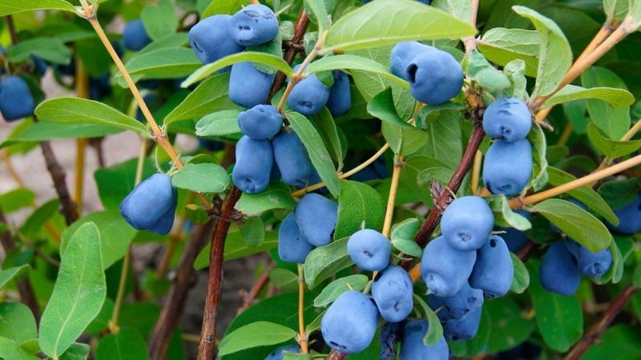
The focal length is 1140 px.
Query: The cluster of blue berries @ (507, 146): how wide? (Unit: millimeters)
Result: The width of the cluster of blue berries @ (507, 146) is 10 millimeters.
Query: Please compare the green leaf @ (85, 114) and the cluster of blue berries @ (507, 146) and say which is nearer to the camera.
Result: Looking at the green leaf @ (85, 114) and the cluster of blue berries @ (507, 146), the camera sits closer to the cluster of blue berries.
Query: Along whichever side is longest, how long is the green leaf @ (85, 114)? (Unit: millimeters)
Result: The longest side of the green leaf @ (85, 114) is approximately 30 millimeters.
Query: What's the physical length of the cluster of blue berries @ (507, 146)? (Unit: millimeters)
Result: The actual length of the cluster of blue berries @ (507, 146) is close to 23 millimeters.
Query: Hey, how wide's the dark blue fruit @ (350, 322)? (Unit: millimeters)
Result: The width across the dark blue fruit @ (350, 322) works out to 15 millimeters.
